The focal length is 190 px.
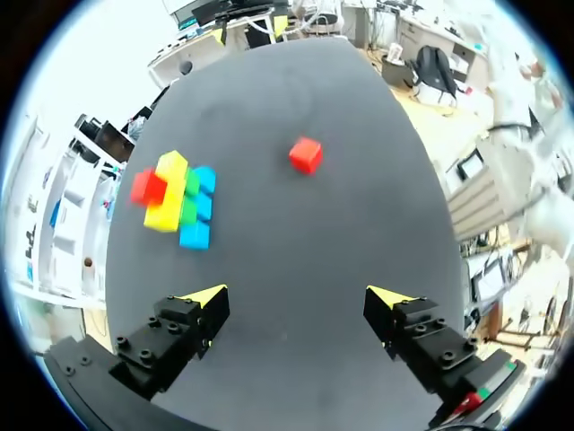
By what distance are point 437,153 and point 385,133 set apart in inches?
47.03

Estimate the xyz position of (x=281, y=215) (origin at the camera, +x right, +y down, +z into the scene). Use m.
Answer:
(-0.018, -0.005, 0.234)

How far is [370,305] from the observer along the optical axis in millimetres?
93

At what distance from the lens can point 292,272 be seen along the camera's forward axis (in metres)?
0.210

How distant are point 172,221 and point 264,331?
0.163 meters

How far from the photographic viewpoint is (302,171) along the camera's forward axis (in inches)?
9.81

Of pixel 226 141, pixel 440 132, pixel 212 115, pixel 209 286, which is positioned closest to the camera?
pixel 209 286

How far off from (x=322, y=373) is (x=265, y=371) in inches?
2.69

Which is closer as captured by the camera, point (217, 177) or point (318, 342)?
point (318, 342)

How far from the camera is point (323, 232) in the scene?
21.9cm

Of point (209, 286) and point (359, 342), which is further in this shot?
point (209, 286)

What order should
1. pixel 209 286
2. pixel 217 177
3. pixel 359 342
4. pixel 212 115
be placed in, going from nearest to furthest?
pixel 359 342 → pixel 209 286 → pixel 217 177 → pixel 212 115

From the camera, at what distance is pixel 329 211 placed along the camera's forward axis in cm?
22.6

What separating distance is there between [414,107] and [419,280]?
1.692m

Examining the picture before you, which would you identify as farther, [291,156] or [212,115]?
[212,115]

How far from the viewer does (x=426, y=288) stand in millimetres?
175

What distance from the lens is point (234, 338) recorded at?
0.634 feet

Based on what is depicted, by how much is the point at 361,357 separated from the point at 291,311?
10.3 centimetres

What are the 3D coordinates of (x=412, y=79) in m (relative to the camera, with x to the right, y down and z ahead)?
(1.109, -1.335, 1.162)

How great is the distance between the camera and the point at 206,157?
29.1 centimetres

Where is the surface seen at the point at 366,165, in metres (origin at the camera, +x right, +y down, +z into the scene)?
(0.096, -0.074, 0.238)

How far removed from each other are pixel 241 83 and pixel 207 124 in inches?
5.79

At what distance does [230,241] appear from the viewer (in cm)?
23.5
